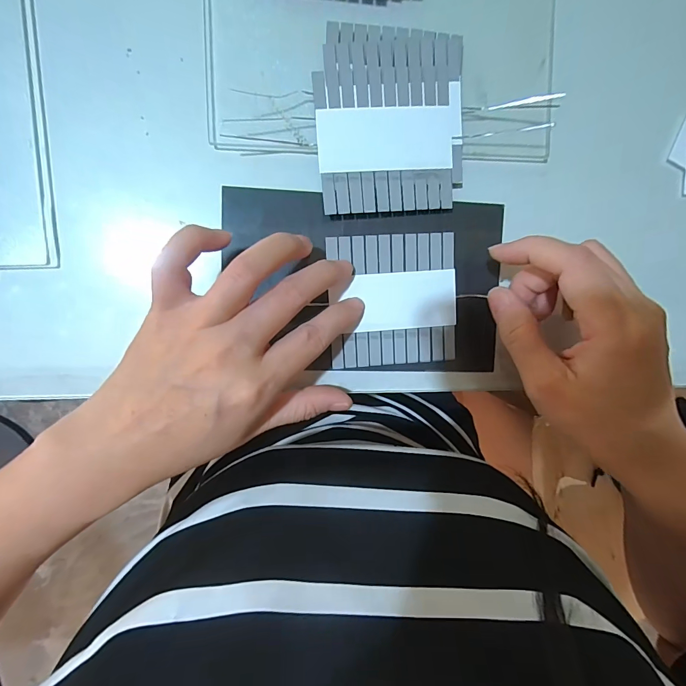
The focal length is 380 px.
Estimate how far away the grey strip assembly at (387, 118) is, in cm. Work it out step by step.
Edge pixels: (386, 26), (386, 213)
True size: about 10.9 cm
Size in the image = 213 - 26 = 187 px
Distance from the camera = focal length * true size / size in the image = 380 * 10.9 / 187 = 22.1 cm
